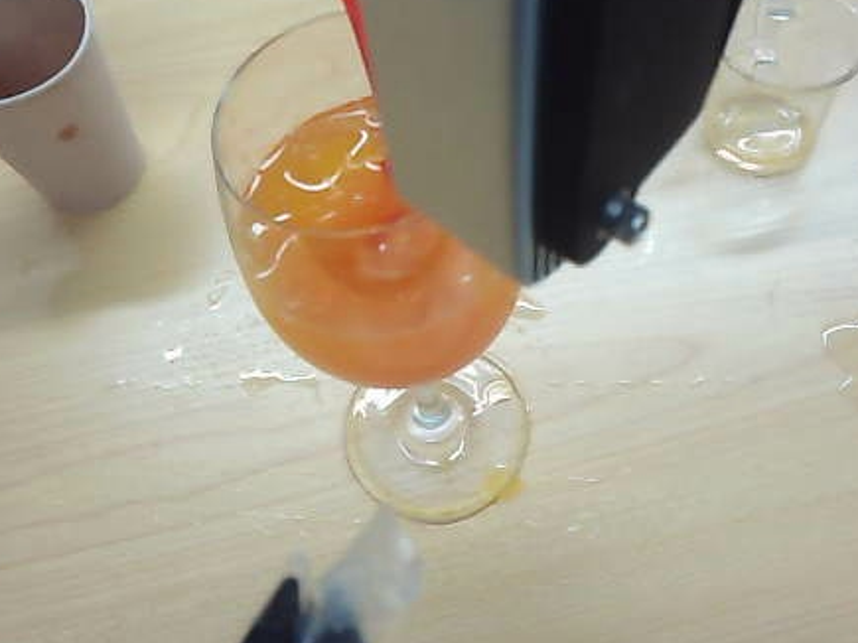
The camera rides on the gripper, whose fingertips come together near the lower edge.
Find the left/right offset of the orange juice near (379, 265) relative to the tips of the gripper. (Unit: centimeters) right 0.5 centimetres
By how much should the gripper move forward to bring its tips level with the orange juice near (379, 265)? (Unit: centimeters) about 11.0 centimetres
